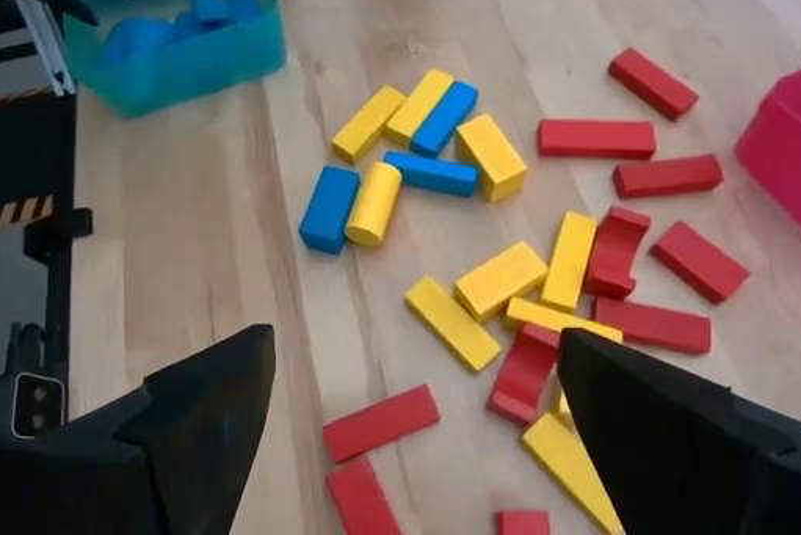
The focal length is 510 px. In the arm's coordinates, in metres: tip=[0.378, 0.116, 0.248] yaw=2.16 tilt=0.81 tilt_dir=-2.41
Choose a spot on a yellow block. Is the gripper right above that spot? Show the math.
Yellow block: pixel (430, 302)
Going straight down, the gripper lands at: (446, 444)
Gap right in the picture ≈ -0.007 m
Gap up in the picture ≈ 0.096 m
Picture right, in the arm's axes = (cos(yaw), sin(yaw)) = (cos(2.16), sin(2.16)) = (-0.556, 0.831)
Picture up, in the arm's axes = (-sin(yaw), cos(yaw)) = (-0.831, -0.556)
Move = gap right · picture right + gap up · picture up = -0.007 · (-0.556, 0.831) + 0.096 · (-0.831, -0.556) = (-0.076, -0.059) m
New position = tip + move = (0.378, 0.116) + (-0.076, -0.059) = (0.302, 0.057) m
Distance to move = √((-0.076)² + (-0.059)²) = 0.096 m
Lined up (within 0.02 m)? 0.096 ≥ 0.02, so no
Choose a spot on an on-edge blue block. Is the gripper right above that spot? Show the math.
On-edge blue block: pixel (433, 174)
Going straight down, the gripper lands at: (446, 444)
Gap right in the picture ≈ 0.001 m
Gap up in the picture ≈ 0.199 m
Picture right, in the arm's axes = (cos(yaw), sin(yaw)) = (cos(2.16), sin(2.16)) = (-0.556, 0.831)
Picture up, in the arm's axes = (-sin(yaw), cos(yaw)) = (-0.831, -0.556)
Move = gap right · picture right + gap up · picture up = 0.001 · (-0.556, 0.831) + 0.199 · (-0.831, -0.556) = (-0.166, -0.110) m
New position = tip + move = (0.378, 0.116) + (-0.166, -0.110) = (0.212, 0.006) m
Distance to move = √((-0.166)² + (-0.110)²) = 0.199 m
Lined up (within 0.02 m)? 0.199 ≥ 0.02, so no
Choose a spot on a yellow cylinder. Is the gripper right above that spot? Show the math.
Yellow cylinder: pixel (381, 179)
Going straight down, the gripper lands at: (446, 444)
Gap right in the picture ≈ -0.040 m
Gap up in the picture ≈ 0.193 m
Picture right, in the arm's axes = (cos(yaw), sin(yaw)) = (cos(2.16), sin(2.16)) = (-0.556, 0.831)
Picture up, in the arm's axes = (-sin(yaw), cos(yaw)) = (-0.831, -0.556)
Move = gap right · picture right + gap up · picture up = -0.040 · (-0.556, 0.831) + 0.193 · (-0.831, -0.556) = (-0.138, -0.141) m
New position = tip + move = (0.378, 0.116) + (-0.138, -0.141) = (0.240, -0.025) m
Distance to move = √((-0.138)² + (-0.141)²) = 0.197 m
Lined up (within 0.02 m)? 0.197 ≥ 0.02, so no
